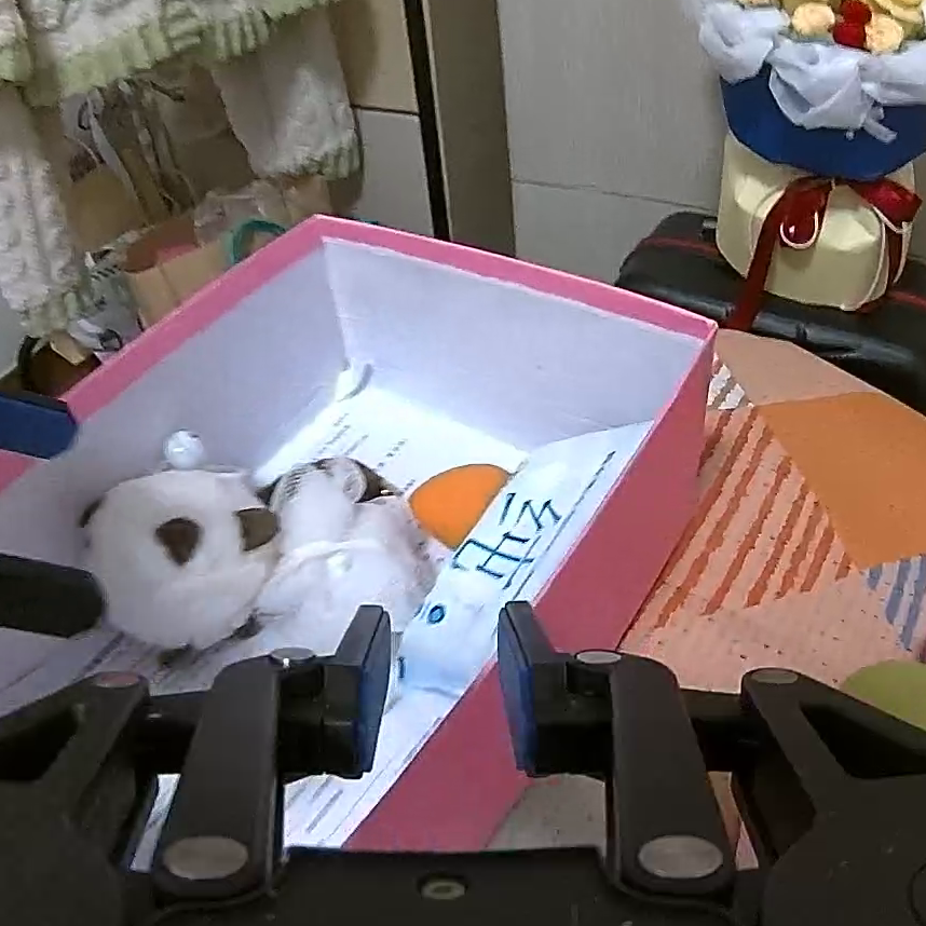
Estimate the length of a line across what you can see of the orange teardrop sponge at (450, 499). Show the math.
Real span ~ 3.6 cm
Edge pixels: (427, 531), (477, 463)
Span in pixels = sqrt((477 - 427)**2 + (531 - 463)**2) = 84 px
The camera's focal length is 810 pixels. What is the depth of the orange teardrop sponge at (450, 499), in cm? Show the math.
Distance = focal length * real span / span in pixels = 810 * 3.6 / 84 = 34.7 cm
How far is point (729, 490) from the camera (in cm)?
37.3
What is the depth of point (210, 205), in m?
1.114
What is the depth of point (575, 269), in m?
1.040
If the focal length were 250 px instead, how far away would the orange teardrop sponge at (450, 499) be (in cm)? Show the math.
Distance = focal length * real span / span in pixels = 250 * 3.6 / 84 = 10.7 cm
